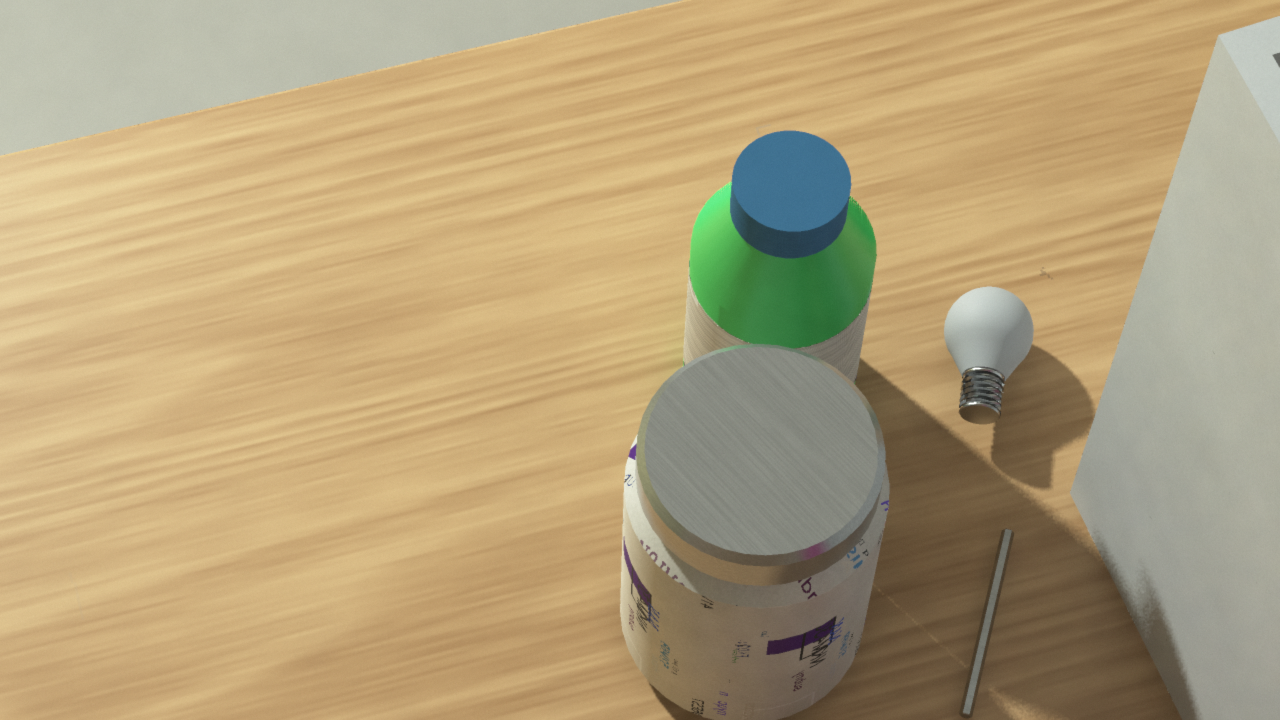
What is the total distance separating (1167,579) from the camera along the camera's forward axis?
77.9cm

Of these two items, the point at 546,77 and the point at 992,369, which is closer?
the point at 992,369

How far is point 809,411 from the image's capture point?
73.1cm

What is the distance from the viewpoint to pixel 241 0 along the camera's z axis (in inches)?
78.65

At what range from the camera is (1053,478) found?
0.836m

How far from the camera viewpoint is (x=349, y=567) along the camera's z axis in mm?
819

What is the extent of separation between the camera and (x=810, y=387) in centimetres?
73.4

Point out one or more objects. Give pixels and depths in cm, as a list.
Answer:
- bulb (986,347): 83.2 cm

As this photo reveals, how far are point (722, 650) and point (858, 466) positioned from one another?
0.064 meters

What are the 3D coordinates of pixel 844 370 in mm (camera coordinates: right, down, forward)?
(55, 3, 809)

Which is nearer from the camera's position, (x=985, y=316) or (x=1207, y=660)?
(x=1207, y=660)

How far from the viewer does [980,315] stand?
2.733 feet

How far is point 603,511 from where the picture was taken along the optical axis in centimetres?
82.9

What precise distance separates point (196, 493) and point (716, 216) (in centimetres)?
16.9

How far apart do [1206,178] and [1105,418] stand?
0.128 m

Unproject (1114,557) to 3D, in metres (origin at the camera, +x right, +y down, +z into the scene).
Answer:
(0.128, 0.053, 0.814)

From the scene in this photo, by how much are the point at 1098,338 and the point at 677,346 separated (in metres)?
0.120

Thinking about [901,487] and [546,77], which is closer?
[901,487]
